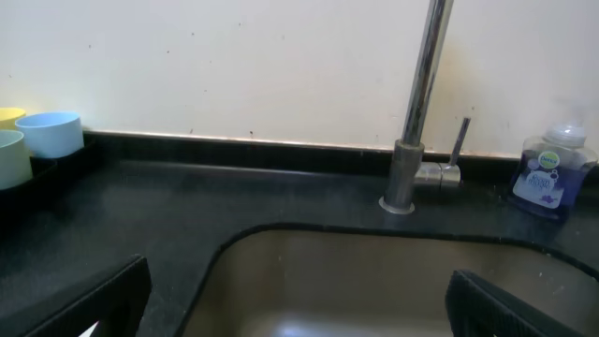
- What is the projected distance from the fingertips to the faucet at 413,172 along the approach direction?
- 11.0 in.
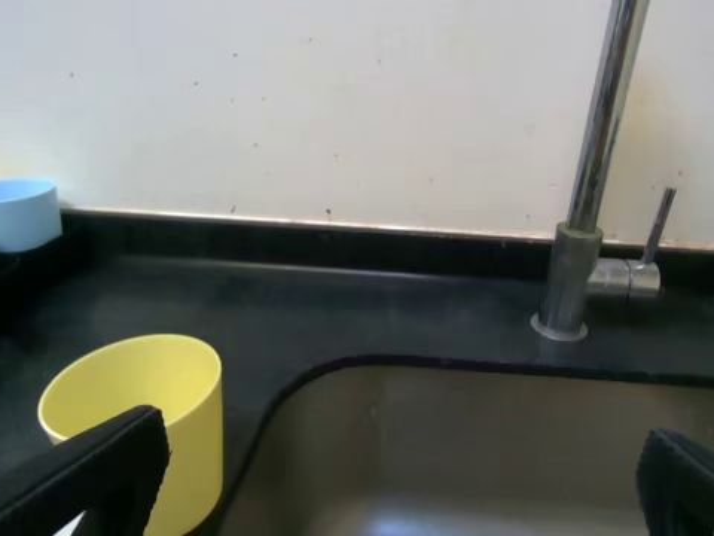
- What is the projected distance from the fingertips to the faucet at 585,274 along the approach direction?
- 11.0 in.
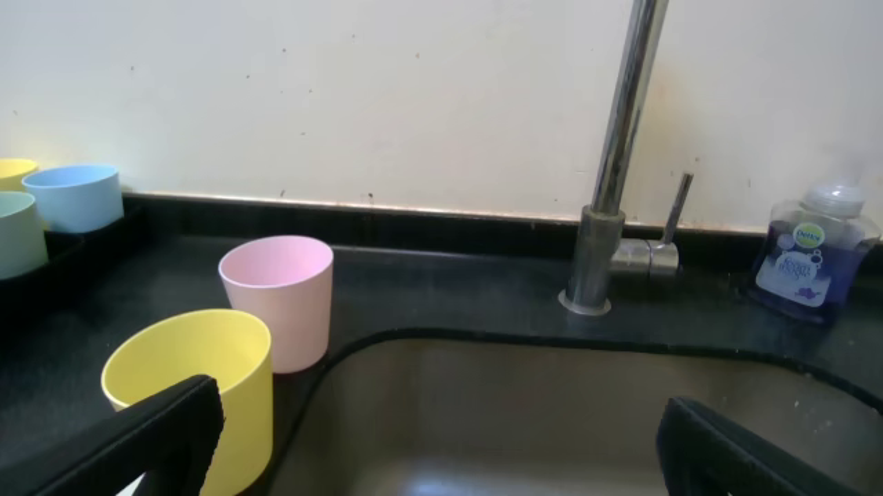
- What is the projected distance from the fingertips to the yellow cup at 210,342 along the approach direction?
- 5.3 in.
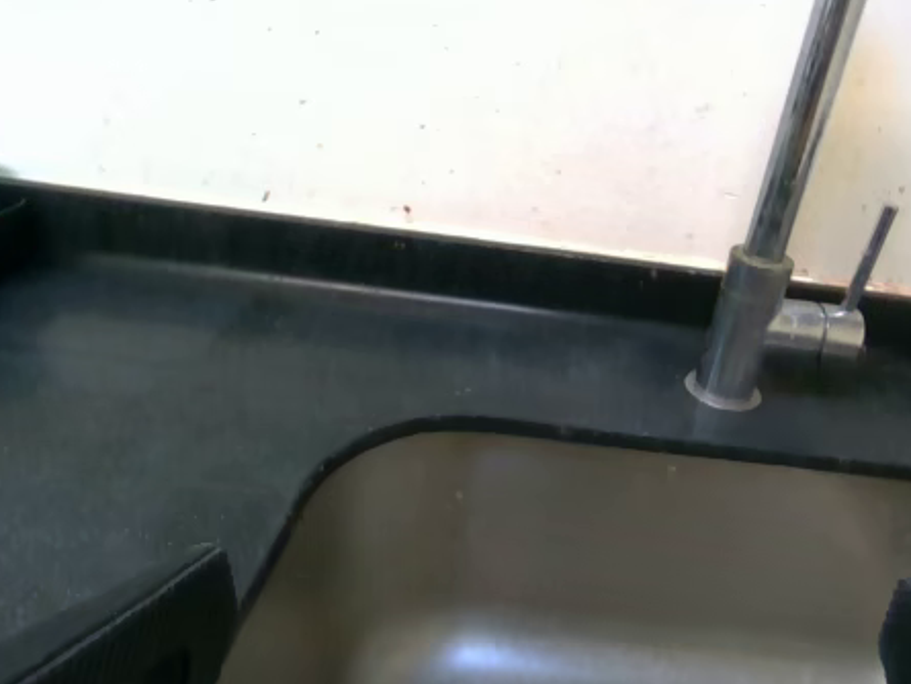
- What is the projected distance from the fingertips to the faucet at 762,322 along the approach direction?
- 11.4 in.
